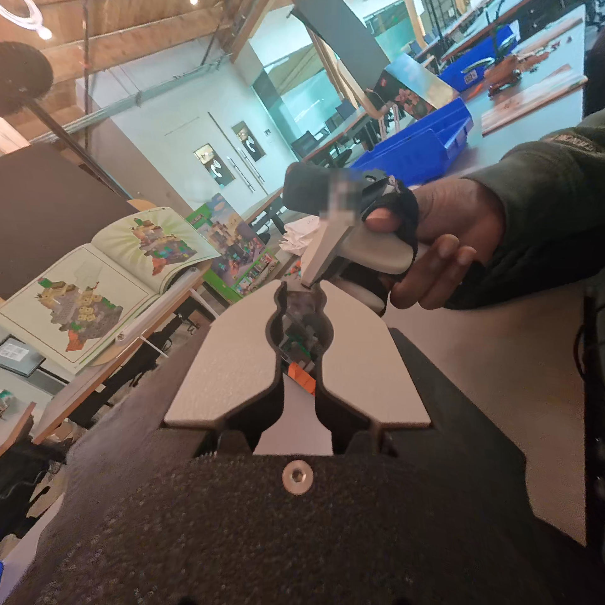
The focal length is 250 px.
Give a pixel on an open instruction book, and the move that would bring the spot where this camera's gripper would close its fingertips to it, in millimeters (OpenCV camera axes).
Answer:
[98,285], offset (-391, -24, 344)

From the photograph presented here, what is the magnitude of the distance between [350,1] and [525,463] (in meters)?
7.45

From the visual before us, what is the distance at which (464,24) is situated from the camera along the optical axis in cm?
320.1

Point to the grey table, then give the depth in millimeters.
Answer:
[475, 376], 223 millimeters

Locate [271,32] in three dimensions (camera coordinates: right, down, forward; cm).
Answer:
(-60.1, -518.1, 486.7)

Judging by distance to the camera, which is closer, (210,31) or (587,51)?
(587,51)

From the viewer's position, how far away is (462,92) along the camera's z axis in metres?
1.07

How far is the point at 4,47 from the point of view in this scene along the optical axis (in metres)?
1.02

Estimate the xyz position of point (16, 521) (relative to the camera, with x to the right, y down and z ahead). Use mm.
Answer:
(-1674, 1281, 1486)

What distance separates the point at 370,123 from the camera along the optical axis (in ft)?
12.24

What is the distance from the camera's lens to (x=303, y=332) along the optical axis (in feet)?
1.27

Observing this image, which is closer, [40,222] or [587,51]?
[40,222]

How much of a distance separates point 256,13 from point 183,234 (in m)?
6.01

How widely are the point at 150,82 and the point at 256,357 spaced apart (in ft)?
19.54

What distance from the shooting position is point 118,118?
404.8cm

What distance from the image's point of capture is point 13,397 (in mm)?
3209

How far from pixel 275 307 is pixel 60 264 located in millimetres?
586

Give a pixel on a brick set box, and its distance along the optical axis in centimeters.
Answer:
(235, 249), 73.9 centimeters

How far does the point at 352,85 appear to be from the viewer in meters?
0.88

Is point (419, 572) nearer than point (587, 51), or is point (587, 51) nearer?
point (419, 572)
